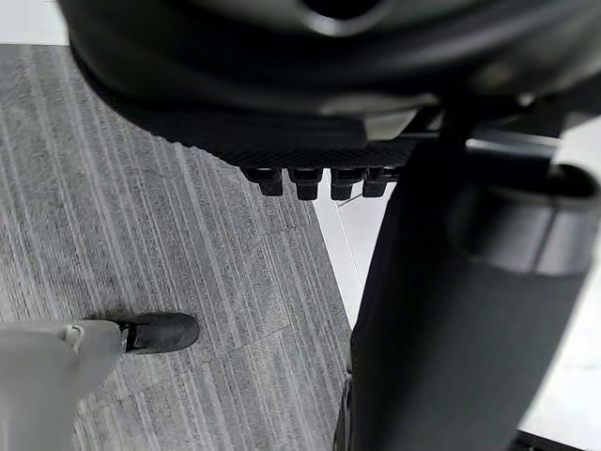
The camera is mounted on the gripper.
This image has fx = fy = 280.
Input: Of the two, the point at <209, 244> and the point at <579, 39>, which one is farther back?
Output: the point at <209, 244>
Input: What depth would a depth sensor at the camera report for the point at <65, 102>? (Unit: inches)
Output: approximately 19.9 inches
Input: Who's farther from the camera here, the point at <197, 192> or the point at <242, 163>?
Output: the point at <197, 192>
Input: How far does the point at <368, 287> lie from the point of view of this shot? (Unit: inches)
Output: approximately 2.6 inches
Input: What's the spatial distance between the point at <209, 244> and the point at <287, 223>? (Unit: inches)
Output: approximately 7.5 inches
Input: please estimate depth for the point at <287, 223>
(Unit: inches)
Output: approximately 27.1 inches
